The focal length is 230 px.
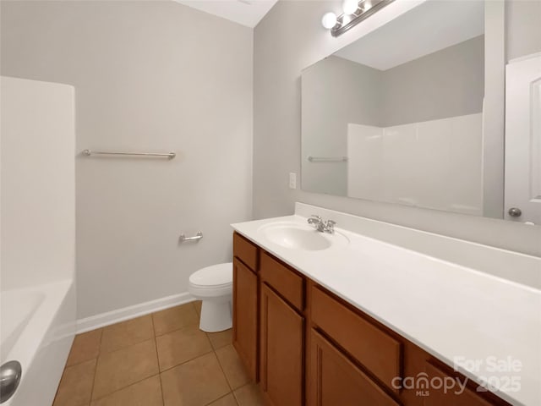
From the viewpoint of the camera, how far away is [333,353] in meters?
0.71

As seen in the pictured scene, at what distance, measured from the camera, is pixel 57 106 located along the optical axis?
58.6 inches

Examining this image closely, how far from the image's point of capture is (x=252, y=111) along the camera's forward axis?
2.28 metres

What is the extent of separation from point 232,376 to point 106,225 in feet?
4.54

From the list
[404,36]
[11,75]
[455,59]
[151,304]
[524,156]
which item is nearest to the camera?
[524,156]

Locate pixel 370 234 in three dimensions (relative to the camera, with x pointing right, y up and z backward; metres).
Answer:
(0.51, -0.16, -1.17)

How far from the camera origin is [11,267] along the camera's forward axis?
140cm

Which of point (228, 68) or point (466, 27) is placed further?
point (228, 68)

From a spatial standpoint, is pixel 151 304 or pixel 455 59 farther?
pixel 151 304

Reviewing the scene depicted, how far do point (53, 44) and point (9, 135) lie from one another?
0.67 m

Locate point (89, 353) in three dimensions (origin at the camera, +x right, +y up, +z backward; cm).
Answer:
(-118, -98, -151)

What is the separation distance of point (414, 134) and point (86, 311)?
94.5 inches

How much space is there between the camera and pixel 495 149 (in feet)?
2.58

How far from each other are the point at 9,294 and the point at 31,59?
4.77 ft

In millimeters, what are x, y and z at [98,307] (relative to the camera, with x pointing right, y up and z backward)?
(-1316, -799, -1771)

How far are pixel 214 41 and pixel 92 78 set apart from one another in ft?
3.35

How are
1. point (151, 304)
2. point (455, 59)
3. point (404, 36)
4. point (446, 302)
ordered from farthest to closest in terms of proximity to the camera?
point (151, 304) → point (404, 36) → point (455, 59) → point (446, 302)

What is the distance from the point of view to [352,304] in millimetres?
627

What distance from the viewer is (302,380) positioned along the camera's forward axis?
843 millimetres

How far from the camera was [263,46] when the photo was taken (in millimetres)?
2074

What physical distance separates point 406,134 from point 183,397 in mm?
1718

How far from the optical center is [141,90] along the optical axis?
1.79 metres

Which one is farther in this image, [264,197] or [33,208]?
[264,197]
